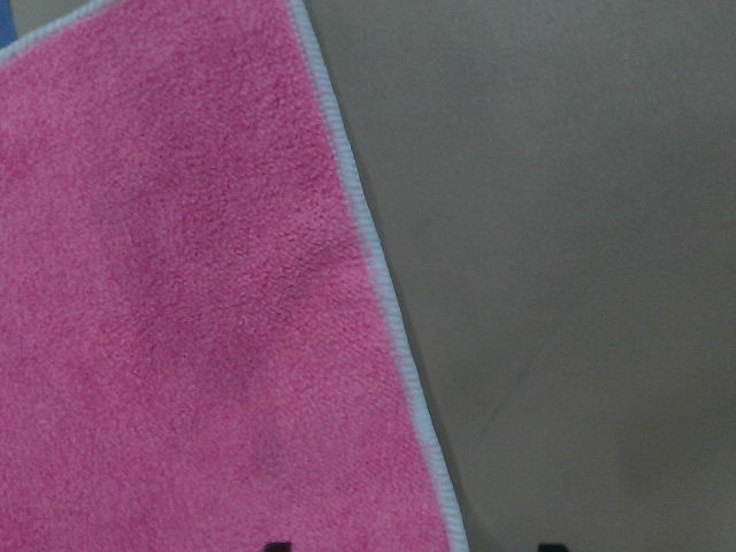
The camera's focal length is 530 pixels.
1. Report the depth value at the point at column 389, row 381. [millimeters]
177
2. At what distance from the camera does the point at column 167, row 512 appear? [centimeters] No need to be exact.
20
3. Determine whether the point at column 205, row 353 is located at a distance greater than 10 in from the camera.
nope
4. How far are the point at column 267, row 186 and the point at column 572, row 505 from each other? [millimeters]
144
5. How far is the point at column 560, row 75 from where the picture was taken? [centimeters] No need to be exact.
16
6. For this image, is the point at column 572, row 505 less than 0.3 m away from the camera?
yep
